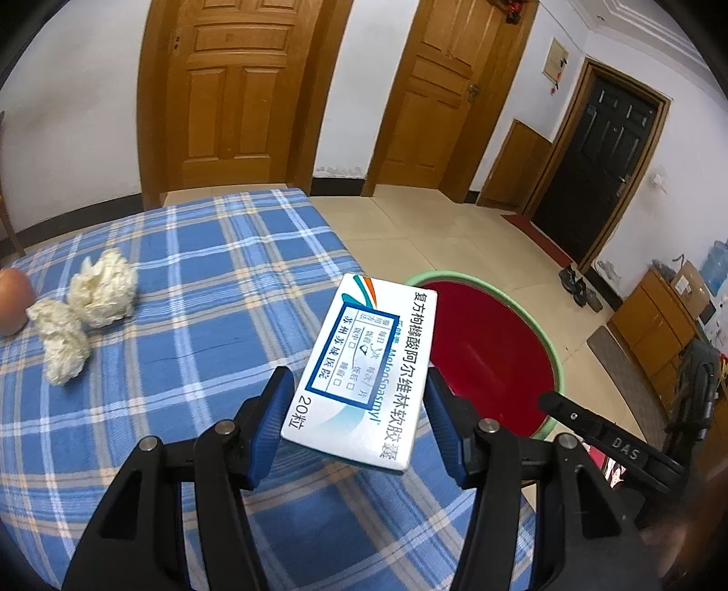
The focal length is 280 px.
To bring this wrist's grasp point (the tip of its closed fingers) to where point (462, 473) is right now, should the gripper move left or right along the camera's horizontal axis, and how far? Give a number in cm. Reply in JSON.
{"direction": "right", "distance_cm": 2.9}

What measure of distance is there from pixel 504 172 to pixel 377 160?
51.21 inches

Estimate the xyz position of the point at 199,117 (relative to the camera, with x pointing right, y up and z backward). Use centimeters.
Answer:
(-88.6, 101.0, -110.4)

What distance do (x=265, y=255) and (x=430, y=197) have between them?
204.1 cm

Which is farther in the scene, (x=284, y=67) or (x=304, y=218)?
(x=284, y=67)

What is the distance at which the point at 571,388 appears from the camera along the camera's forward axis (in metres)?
0.977

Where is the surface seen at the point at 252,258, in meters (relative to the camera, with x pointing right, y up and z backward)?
(-0.108, 0.043, -0.264)

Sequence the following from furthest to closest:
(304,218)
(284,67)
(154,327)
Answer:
(284,67), (304,218), (154,327)

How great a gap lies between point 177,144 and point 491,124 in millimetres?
2125

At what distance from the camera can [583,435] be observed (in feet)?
0.428

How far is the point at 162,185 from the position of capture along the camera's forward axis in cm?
120.1

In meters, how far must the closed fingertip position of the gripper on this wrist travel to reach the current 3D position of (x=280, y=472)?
0.085

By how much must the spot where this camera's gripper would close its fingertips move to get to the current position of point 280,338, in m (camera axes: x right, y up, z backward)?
(-0.062, 0.005, -0.079)

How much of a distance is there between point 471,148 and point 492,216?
627 millimetres

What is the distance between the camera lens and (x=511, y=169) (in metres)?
2.061

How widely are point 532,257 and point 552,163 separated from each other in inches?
46.86

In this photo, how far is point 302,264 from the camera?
0.895ft

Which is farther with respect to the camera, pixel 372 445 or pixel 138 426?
pixel 138 426

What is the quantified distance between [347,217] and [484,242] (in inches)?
37.02

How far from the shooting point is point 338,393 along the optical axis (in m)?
0.102

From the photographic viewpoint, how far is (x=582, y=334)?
4.261 feet

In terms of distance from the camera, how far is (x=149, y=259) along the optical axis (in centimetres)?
22.8

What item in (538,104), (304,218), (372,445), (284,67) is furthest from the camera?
(538,104)

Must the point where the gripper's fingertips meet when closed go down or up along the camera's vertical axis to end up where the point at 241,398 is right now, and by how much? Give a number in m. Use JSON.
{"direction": "down", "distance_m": 0.031}

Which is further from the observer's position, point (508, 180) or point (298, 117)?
point (508, 180)

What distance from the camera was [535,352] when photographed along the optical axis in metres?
0.327

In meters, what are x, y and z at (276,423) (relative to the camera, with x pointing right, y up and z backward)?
(-0.030, -0.043, -0.089)
